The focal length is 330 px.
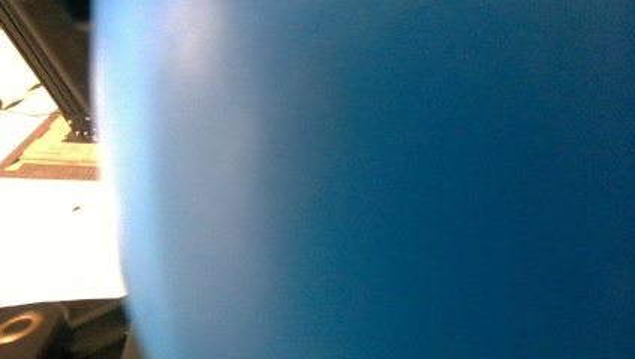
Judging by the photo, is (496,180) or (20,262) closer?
(496,180)

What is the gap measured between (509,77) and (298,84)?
2.4 cm

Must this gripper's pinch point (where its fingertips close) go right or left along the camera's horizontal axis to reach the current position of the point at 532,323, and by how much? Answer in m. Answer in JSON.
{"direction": "right", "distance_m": 0.017}

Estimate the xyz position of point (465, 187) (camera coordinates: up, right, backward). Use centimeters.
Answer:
(-0.1, 1.7, -3.8)

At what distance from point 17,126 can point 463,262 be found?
1.327 metres

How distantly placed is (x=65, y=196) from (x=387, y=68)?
100.4 cm

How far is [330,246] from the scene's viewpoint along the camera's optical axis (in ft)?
0.141

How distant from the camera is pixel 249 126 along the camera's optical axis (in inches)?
1.72

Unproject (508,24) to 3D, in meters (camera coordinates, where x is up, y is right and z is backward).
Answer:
(0.017, 0.021, -0.035)

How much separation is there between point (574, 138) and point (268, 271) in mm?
40

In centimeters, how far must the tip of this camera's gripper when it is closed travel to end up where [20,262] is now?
89.5

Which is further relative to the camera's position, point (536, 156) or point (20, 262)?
point (20, 262)

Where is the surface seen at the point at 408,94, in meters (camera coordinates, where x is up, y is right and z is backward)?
(0.010, 0.011, -0.038)

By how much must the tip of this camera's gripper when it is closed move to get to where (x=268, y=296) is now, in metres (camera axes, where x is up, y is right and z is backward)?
(-0.010, -0.016, 0.066)

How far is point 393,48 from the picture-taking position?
3.8cm

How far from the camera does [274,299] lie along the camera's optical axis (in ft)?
0.152

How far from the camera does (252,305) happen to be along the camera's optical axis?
0.047 meters

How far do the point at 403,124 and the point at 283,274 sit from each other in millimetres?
26

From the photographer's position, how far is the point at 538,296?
0.127 feet

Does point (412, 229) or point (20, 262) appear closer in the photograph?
point (412, 229)

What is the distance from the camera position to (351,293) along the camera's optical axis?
0.142ft

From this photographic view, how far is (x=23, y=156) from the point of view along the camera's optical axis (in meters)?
0.913

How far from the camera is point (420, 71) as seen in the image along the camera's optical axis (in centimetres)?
3.8

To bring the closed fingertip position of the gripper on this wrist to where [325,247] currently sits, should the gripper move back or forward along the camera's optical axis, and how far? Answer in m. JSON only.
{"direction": "back", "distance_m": 0.069}
